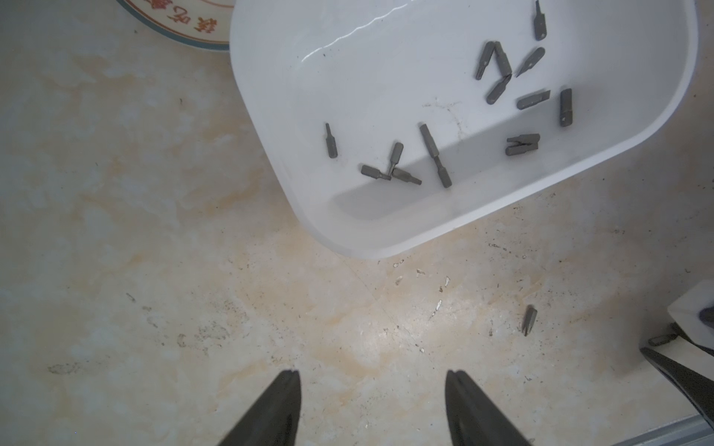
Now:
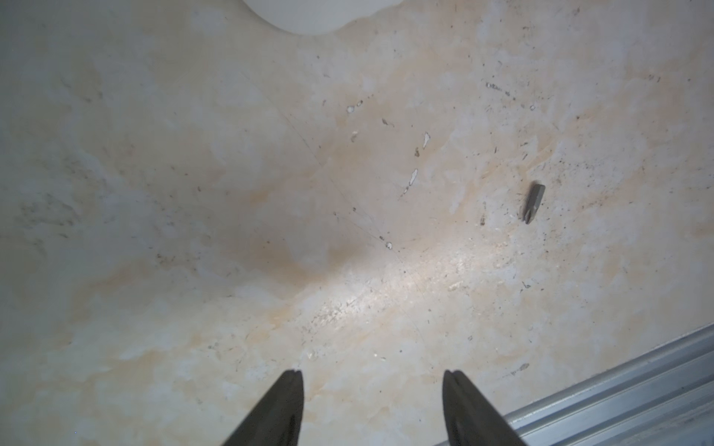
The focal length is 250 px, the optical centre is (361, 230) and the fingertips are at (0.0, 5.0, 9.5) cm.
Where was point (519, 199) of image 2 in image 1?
[518, 317]
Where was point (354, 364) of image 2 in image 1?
[397, 432]
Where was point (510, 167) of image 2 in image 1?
[510, 296]
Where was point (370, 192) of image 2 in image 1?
[409, 315]
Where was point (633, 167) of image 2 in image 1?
[610, 292]
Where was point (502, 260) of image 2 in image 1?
[508, 360]
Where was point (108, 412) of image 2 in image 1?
out of view
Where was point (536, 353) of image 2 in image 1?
[540, 431]
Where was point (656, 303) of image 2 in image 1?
[645, 395]
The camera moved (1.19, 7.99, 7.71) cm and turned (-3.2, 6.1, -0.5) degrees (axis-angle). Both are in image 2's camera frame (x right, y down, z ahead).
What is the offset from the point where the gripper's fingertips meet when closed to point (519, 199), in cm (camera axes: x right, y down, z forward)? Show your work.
Match in image 1: (518, 317)
Lens distortion: small, but non-square pixels can throw off triangulation
Estimated depth ≈ 16.2 cm
Right of the camera = (x − centre x) × depth / focal length = (519 − 361) × 16.2 / 250 = 10.2 cm
Down from the camera = (y − centre y) × depth / focal length = (199 − 230) × 16.2 / 250 = -2.0 cm
From the fingertips = (right, down, depth) − fingertips = (10.2, -2.0, 16.2) − (0.0, 5.0, 9.5) = (10.2, -7.0, 6.7) cm
Between the fingers? no
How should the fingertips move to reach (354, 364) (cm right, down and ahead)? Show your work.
Match in image 1: (397, 432)
Lens distortion: small, but non-square pixels can throw off triangulation
Estimated depth ≈ 17.2 cm
Right of the camera ≈ -0.5 cm
Down from the camera ≈ 8.6 cm
From the fingertips = (right, down, depth) − fingertips = (-0.5, 8.6, 17.2) − (0.0, 5.0, 9.5) = (-0.5, 3.6, 7.7) cm
Between the fingers? no
